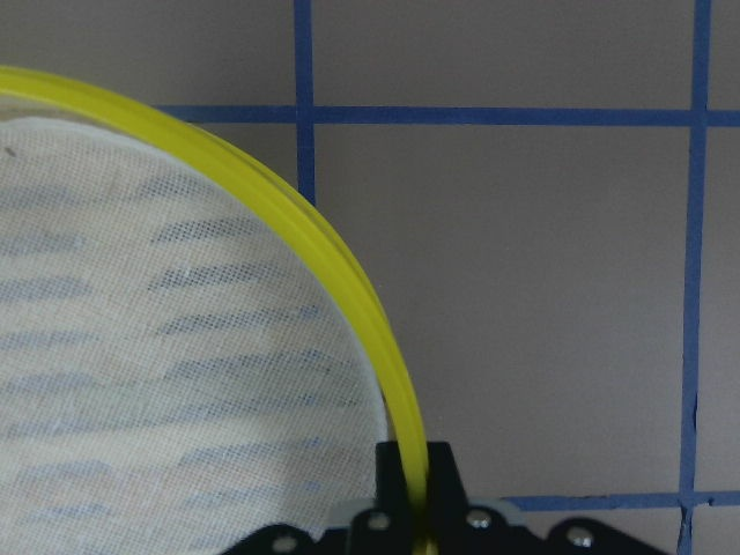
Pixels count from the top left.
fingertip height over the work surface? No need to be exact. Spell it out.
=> Sixteen centimetres.
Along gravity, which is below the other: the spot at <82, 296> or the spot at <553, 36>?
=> The spot at <553, 36>.
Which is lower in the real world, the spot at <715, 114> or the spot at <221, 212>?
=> The spot at <715, 114>.
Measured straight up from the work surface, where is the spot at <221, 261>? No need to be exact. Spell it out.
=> Fifteen centimetres.
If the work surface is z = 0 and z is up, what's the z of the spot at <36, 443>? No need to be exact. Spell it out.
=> Fourteen centimetres.
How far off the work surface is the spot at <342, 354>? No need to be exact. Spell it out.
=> Sixteen centimetres.
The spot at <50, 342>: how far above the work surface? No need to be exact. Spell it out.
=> Fourteen centimetres.
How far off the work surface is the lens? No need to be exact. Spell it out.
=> Thirty-two centimetres.
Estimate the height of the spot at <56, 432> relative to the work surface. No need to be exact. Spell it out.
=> Fourteen centimetres.
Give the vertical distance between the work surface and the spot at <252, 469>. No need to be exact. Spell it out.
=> Fifteen centimetres.
